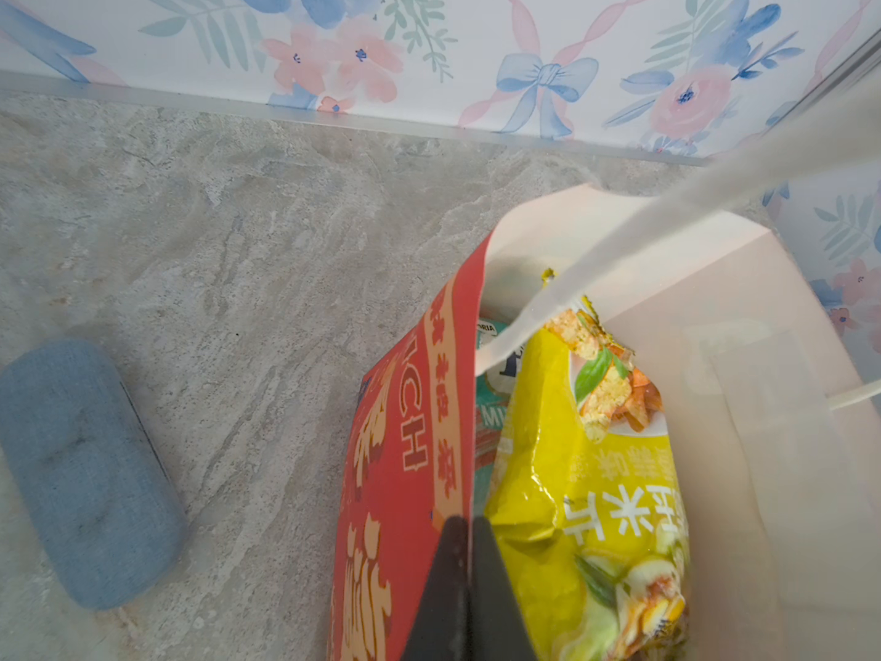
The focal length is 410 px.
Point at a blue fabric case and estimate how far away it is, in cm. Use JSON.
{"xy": [98, 492], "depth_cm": 24.1}
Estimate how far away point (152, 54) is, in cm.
40.3
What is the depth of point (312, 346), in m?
0.357
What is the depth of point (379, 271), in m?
0.412
